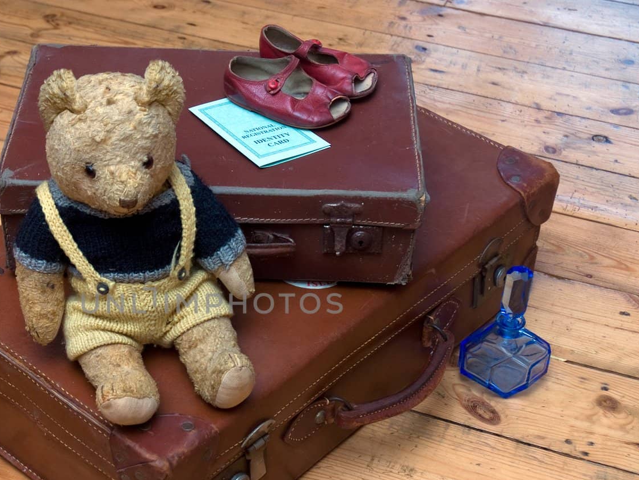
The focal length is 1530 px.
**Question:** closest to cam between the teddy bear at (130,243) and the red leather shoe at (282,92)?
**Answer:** The teddy bear

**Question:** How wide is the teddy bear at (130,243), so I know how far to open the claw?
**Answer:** Roughly 0.20 m

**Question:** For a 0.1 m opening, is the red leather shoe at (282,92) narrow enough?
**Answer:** Yes

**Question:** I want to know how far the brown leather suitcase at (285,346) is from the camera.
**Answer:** Roughly 1.46 m

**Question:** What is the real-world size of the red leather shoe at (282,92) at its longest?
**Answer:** Roughly 0.13 m

